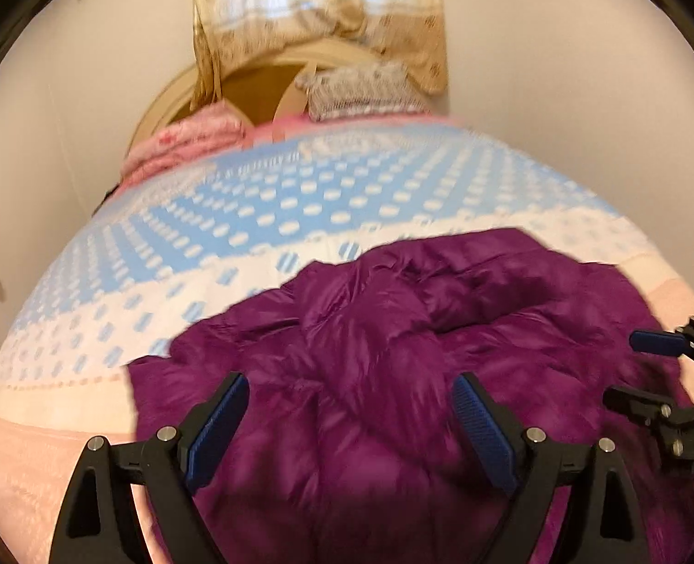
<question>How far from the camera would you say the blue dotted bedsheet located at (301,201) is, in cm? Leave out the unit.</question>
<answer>45.7</answer>
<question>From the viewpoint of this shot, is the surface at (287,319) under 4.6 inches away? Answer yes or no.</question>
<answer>no</answer>
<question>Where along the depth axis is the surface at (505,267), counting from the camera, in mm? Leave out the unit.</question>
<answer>189</answer>
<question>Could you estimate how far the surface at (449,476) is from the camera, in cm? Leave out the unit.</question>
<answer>9.9</answer>
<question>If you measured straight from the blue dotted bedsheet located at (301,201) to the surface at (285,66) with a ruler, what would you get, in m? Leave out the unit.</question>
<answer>1.271</answer>
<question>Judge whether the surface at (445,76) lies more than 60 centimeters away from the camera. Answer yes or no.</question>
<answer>yes</answer>
